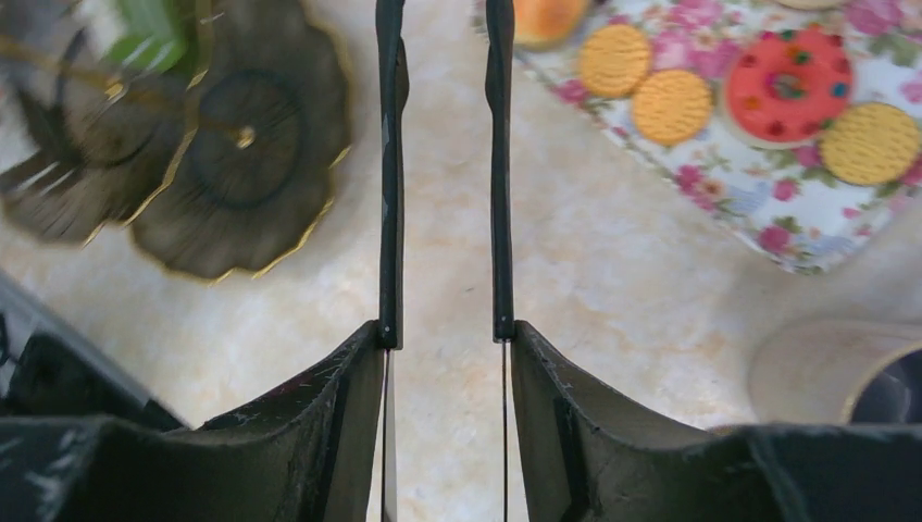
### Would a leftward sideways sweep of the gripper, in the camera's view, be the direction that could clip the red doughnut?
A. yes
B. no
B.

### Which half of the photo could be discarded by mistake without losing the red doughnut, right or left?
A. right
B. left
B.

### To move the rose tray at (801, 216) toward the middle of the image, do I slide it left or right?
A. left
B. right
A.

